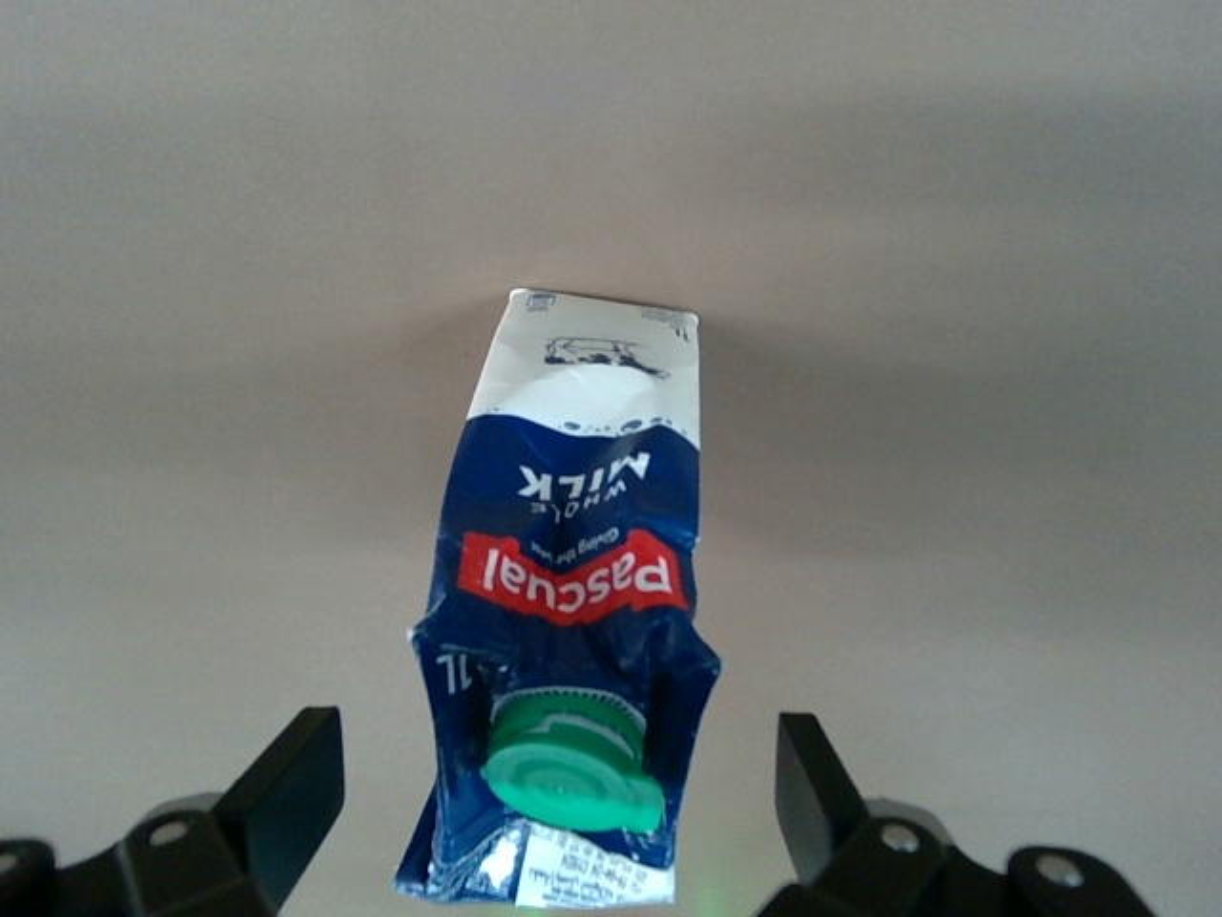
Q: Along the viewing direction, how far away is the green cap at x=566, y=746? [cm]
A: 13.1 centimeters or so.
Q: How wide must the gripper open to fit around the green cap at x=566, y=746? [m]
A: 0.028 meters
